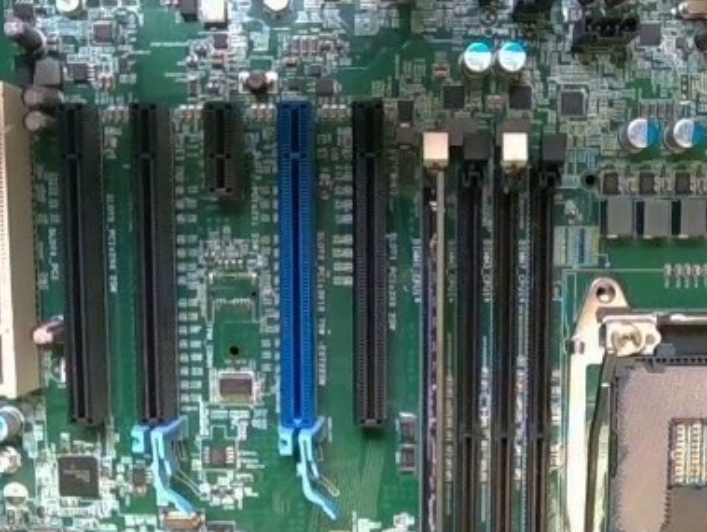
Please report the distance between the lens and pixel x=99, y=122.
~216 millimeters
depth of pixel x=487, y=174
~208 millimeters
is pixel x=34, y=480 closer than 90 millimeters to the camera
no
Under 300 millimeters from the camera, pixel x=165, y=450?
yes
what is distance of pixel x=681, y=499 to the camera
~209 millimeters
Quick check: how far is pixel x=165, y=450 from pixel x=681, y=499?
~151 millimeters
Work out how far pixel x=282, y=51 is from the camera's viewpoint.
~213 millimeters
